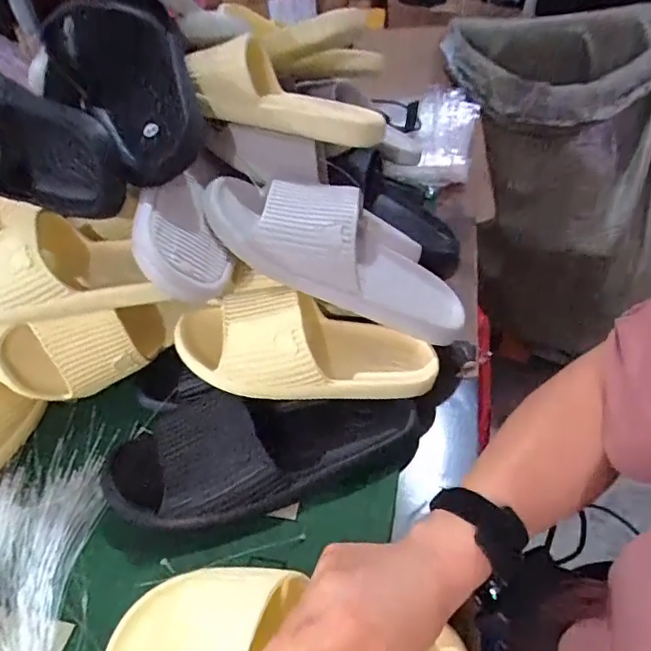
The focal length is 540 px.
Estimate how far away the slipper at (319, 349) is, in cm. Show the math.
Edges: (174, 345), (432, 347)
True size across the view ≈ 24.4 cm
Size in pixels = sqrt((432 - 174)^2 + (347 - 345)^2) = 258 px
Depth = focal length * true size / size in pixels = 540 * 24.4 / 258 = 51.1 cm
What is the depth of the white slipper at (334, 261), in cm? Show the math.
Edges: (202, 194), (462, 304)
True size across the view ≈ 26.9 cm
Size in pixels = sqrt((462 - 202)^2 + (304 - 194)^2) = 282 px
Depth = focal length * true size / size in pixels = 540 * 26.9 / 282 = 51.5 cm
